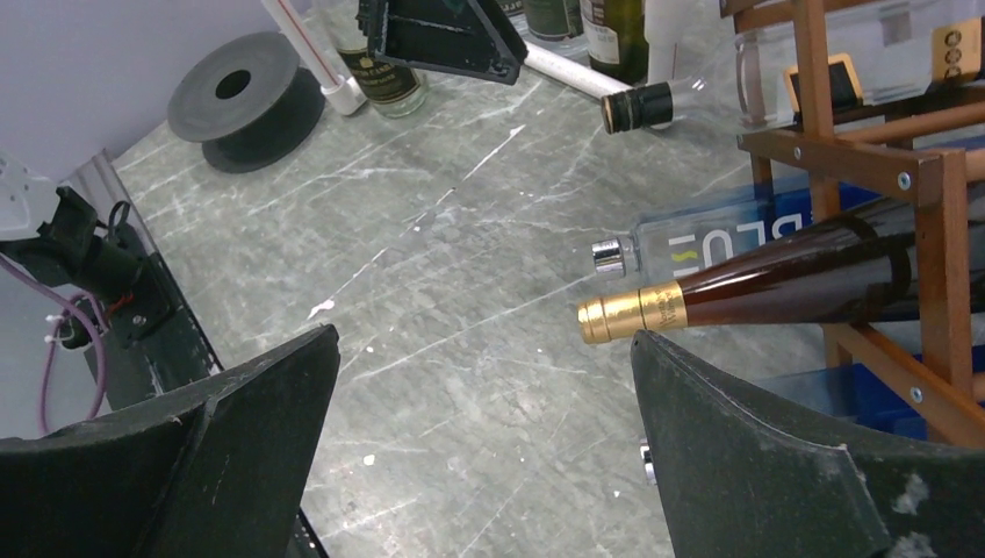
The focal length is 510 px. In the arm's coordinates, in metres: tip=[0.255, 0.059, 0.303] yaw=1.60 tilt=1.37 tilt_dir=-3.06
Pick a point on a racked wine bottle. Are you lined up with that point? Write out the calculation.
Racked wine bottle: pixel (829, 276)
Where the gripper would land, going straight down: (588, 472)
Offset right in the image ≈ 0.154 m
Offset up in the image ≈ 0.077 m
Image right, in the arm's axes = (cos(yaw), sin(yaw)) = (cos(1.60), sin(1.60)) = (-0.029, 1.000)
Image up, in the arm's axes = (-sin(yaw), cos(yaw)) = (-1.000, -0.029)
Move = offset right × image right + offset up × image up = 0.154 × (-0.029, 1.000) + 0.077 × (-1.000, -0.029) = (-0.081, 0.152) m
Goal = tip + move = (0.255, 0.059) + (-0.081, 0.152) = (0.174, 0.211) m
Distance to move = √((-0.081)² + 0.152²) = 0.172 m
Lined up (within 0.02 m)? 0.172 ≥ 0.02, so no
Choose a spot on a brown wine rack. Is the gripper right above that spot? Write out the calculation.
Brown wine rack: pixel (867, 156)
Where the gripper would land, going straight down: (588, 472)
Offset right in the image ≈ 0.165 m
Offset up in the image ≈ 0.111 m
Image right, in the arm's axes = (cos(yaw), sin(yaw)) = (cos(1.60), sin(1.60)) = (-0.029, 1.000)
Image up, in the arm's axes = (-sin(yaw), cos(yaw)) = (-1.000, -0.029)
Move = offset right × image right + offset up × image up = 0.165 × (-0.029, 1.000) + 0.111 × (-1.000, -0.029) = (-0.116, 0.162) m
Goal = tip + move = (0.255, 0.059) + (-0.116, 0.162) = (0.139, 0.221) m
Distance to move = √((-0.116)² + 0.162²) = 0.199 m
Lined up (within 0.02 m)? 0.199 ≥ 0.02, so no
